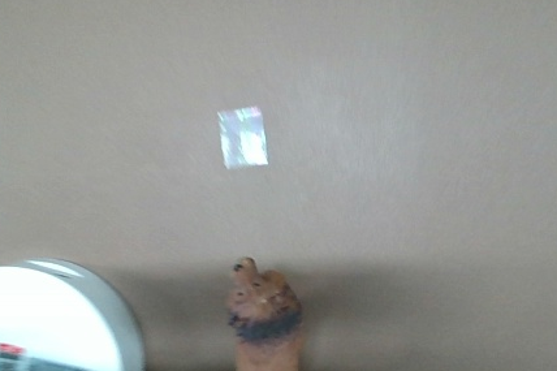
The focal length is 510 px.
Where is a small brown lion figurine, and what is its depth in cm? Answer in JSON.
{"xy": [264, 306], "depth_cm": 21.2}
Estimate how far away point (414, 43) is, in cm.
27.1
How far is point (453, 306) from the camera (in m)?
0.273
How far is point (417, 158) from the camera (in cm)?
27.3
